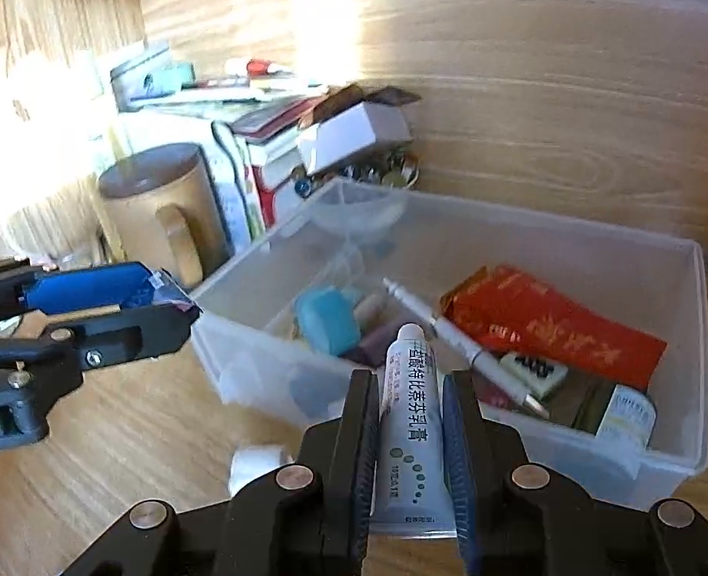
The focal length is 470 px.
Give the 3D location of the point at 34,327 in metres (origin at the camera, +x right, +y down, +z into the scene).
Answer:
(-0.291, 0.038, 0.358)

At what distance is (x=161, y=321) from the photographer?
0.159 metres

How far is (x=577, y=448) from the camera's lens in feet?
0.493

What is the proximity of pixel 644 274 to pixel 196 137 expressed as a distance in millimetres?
341

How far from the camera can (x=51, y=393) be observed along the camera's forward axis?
0.113 m

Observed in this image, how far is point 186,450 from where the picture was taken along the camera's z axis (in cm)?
26.2

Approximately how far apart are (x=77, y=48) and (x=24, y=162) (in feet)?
0.465

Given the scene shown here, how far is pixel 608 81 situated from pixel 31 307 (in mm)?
390

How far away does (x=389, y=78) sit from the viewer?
1.284 ft

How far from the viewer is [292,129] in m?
0.389

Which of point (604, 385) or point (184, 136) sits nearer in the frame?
point (604, 385)

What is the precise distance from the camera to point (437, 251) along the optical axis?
1.082ft

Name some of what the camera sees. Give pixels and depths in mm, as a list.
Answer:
- red packet [556,328]: 252 mm
- white ointment tube [410,421]: 106 mm
- small bottle [622,413]: 187 mm
- white pen [460,347]: 266 mm

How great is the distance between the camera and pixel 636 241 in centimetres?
24.6

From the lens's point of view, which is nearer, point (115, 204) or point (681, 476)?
point (681, 476)

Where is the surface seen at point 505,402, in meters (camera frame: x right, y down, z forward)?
(0.080, 0.062, 0.239)

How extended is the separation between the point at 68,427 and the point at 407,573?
0.247 m

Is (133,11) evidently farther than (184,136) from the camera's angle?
Yes
